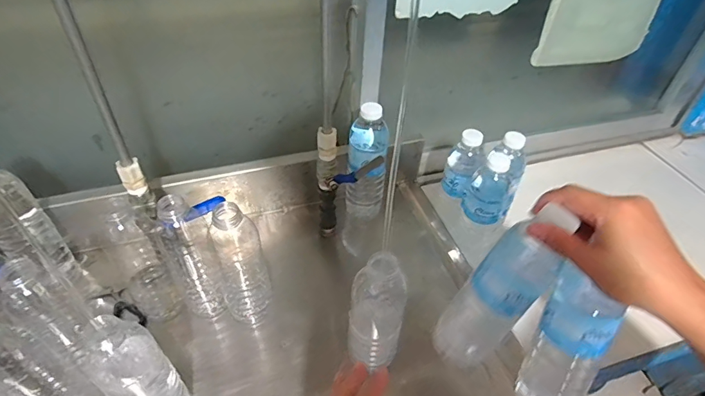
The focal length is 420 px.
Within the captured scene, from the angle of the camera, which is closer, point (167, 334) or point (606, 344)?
point (606, 344)

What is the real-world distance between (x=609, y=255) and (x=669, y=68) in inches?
37.78

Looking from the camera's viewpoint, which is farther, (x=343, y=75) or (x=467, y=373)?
(x=343, y=75)

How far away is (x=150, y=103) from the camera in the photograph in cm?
64.2

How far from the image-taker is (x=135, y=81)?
0.62 metres

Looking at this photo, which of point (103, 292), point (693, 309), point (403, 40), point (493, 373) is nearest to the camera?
point (693, 309)

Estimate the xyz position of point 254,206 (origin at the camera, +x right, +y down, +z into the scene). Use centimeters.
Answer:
(-16.3, 1.3, 70.6)

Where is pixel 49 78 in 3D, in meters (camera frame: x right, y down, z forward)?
(-0.430, -0.170, 0.603)

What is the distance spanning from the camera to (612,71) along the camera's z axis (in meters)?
1.04

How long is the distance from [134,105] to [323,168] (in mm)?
303

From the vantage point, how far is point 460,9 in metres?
0.64

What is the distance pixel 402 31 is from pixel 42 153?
0.60m

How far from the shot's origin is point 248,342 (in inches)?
24.33

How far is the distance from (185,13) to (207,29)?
4.4 cm

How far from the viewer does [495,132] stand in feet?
2.72

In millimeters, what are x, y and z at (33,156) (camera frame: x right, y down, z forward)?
(-486, -63, 646)

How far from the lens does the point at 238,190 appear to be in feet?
2.24

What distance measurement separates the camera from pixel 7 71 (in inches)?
22.70

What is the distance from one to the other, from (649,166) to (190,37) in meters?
0.98

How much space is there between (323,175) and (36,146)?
1.429ft

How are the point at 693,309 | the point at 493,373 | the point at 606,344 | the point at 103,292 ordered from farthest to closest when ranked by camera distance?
the point at 103,292 > the point at 493,373 > the point at 606,344 > the point at 693,309

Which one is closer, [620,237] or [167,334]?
[620,237]

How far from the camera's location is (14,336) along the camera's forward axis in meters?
0.38
